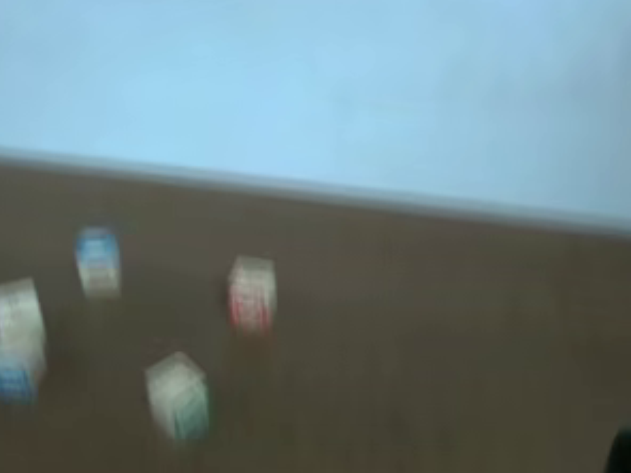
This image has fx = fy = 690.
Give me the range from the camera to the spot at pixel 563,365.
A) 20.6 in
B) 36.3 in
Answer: A
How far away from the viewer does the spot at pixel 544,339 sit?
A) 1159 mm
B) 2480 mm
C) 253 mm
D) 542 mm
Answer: D
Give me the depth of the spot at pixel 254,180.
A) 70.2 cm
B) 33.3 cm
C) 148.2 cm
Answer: A
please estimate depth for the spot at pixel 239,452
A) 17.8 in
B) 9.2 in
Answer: A
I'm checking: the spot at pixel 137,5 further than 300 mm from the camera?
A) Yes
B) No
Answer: A
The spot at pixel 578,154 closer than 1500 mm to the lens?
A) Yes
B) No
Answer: A
